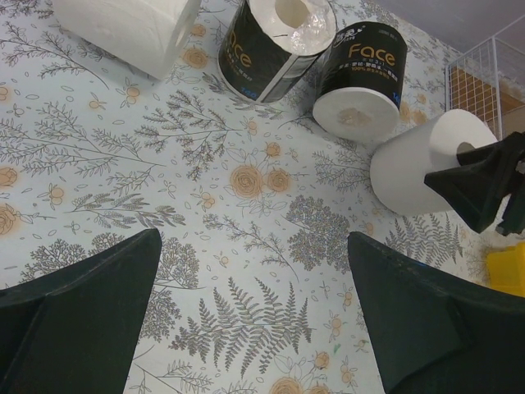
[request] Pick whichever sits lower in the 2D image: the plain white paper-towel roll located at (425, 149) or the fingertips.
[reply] The fingertips are lower in the 2D image.
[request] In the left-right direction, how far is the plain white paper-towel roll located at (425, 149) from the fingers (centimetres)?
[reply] With respect to the gripper tips, the lateral displacement of the plain white paper-towel roll located at (425, 149) is 18.2 cm to the right.
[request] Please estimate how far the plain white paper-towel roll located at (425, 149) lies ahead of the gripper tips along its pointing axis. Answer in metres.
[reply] Looking down the gripper's axis, the fingertips are behind the plain white paper-towel roll located at (425, 149) by 0.181 m.
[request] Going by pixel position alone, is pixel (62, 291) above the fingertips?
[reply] No.
